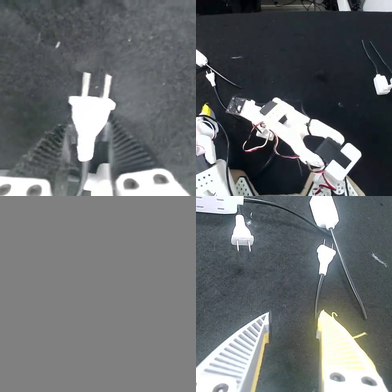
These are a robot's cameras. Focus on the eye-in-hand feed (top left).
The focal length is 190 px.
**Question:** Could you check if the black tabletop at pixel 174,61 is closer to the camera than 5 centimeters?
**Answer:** No.

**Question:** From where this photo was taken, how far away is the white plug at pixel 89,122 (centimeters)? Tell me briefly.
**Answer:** The distance between the lens and the white plug at pixel 89,122 is 11.0 centimeters.

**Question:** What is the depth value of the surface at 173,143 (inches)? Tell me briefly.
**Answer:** The camera sees the surface at 173,143 at a depth of 4.9 inches.

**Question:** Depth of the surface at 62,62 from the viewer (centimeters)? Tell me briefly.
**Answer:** In this image, the depth of the surface at 62,62 is roughly 10.1 centimeters.

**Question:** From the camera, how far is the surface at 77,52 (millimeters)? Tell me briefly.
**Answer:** The surface at 77,52 appears at a camera distance of 99 millimeters.

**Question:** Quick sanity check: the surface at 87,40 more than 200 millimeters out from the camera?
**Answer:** No.

